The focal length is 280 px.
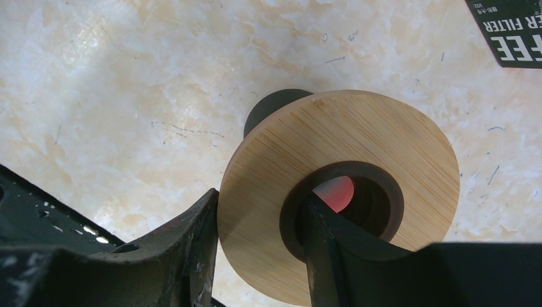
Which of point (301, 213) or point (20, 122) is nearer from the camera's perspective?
point (301, 213)

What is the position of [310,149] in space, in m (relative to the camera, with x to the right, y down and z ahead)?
(0.016, -0.003, 0.117)

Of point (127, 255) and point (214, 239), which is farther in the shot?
point (214, 239)

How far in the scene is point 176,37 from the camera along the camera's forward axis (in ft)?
0.776

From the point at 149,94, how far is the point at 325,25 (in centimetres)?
16.9

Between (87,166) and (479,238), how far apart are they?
45.1cm

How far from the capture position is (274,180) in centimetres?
12.1

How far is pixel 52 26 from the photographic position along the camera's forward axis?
0.742 feet

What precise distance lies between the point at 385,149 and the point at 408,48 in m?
0.183

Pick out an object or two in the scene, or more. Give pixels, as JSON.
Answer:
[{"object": "wooden ring stand", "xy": [358, 137]}]

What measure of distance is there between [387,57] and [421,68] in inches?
1.44

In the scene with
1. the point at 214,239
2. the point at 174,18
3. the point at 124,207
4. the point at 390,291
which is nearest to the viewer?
the point at 390,291

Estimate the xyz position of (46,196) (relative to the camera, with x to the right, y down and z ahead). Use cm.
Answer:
(-22.5, 4.1, 27.4)

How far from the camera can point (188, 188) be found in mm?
284

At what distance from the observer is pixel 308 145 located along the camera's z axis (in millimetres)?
116

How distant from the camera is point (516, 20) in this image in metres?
0.215

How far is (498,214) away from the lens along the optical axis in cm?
32.8

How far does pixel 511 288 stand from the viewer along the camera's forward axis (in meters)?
0.031
